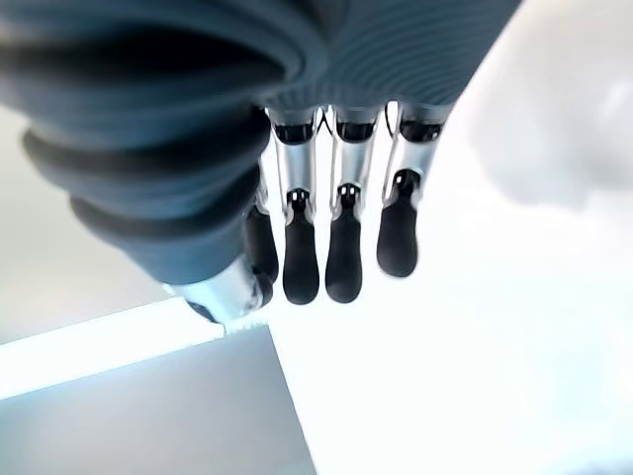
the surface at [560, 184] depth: 20.7 cm
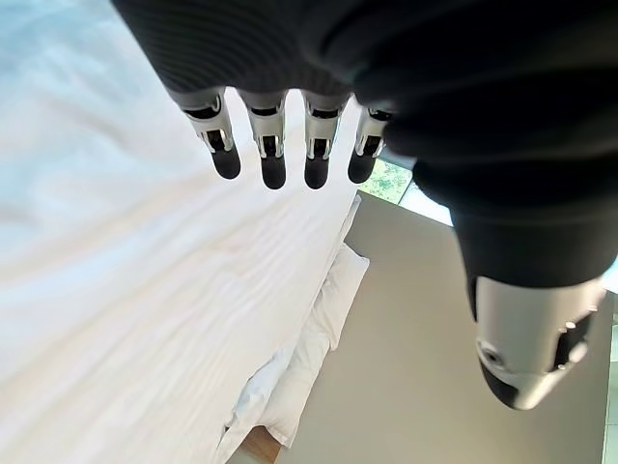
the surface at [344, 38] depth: 6.1 cm
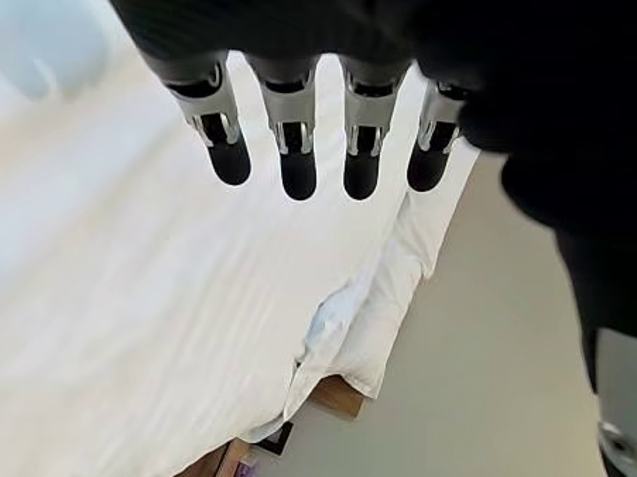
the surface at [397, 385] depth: 146.1 cm
